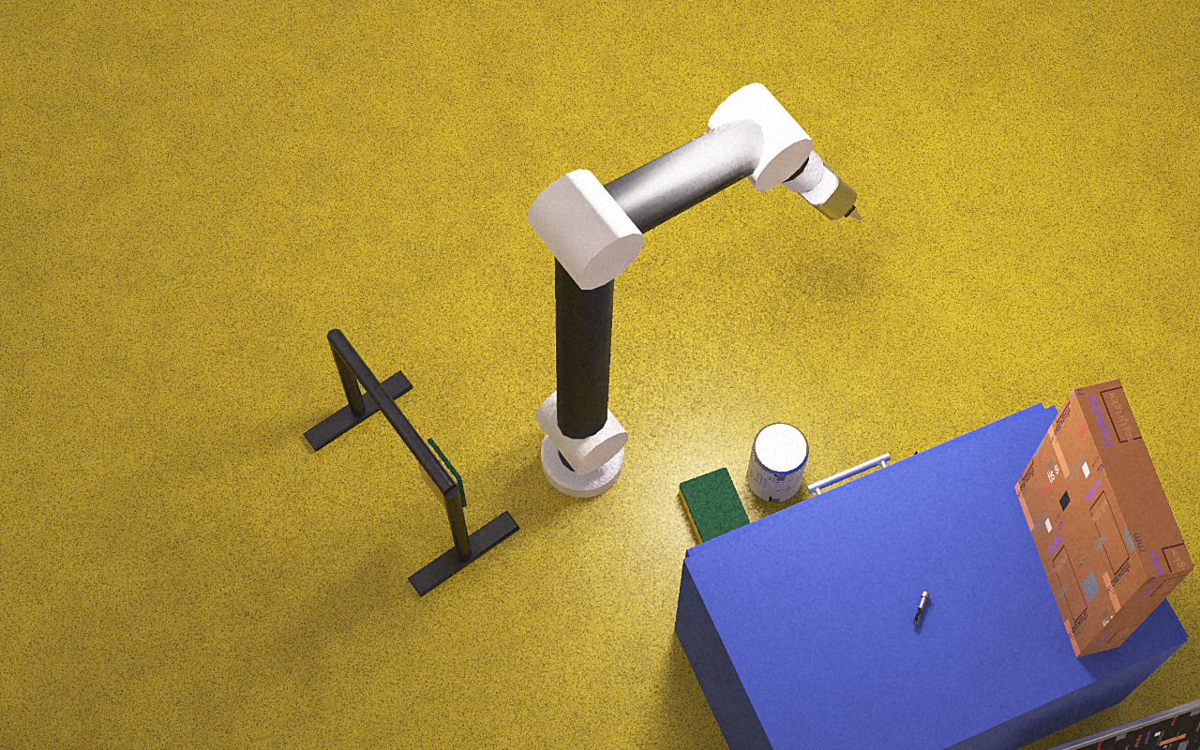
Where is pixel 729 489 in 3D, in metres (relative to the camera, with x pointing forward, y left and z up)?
(2.432, -0.173, -0.153)

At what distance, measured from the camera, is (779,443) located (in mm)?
2374

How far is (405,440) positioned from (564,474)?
29.2 cm

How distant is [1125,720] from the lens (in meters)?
2.337

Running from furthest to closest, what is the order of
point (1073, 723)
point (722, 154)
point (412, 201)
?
point (412, 201), point (1073, 723), point (722, 154)

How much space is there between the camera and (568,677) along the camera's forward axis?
2.361 metres

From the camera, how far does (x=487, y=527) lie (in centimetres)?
243.2

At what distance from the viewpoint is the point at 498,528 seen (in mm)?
2431

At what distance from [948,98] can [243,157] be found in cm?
104.6

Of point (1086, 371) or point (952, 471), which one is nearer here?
point (952, 471)

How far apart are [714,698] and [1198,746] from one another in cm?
59.0

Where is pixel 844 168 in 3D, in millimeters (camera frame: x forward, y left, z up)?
(2668, -357, 302)

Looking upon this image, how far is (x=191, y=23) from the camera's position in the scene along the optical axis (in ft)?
9.093

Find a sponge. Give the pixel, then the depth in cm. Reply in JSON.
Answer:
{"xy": [712, 504], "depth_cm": 242.3}

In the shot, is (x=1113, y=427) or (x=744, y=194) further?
(x=744, y=194)

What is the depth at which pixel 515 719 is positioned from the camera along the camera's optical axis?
2.339 metres

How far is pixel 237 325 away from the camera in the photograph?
2.566 m

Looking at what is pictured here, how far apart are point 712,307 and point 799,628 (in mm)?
631

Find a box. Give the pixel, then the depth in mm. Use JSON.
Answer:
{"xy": [1101, 519], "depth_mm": 1889}
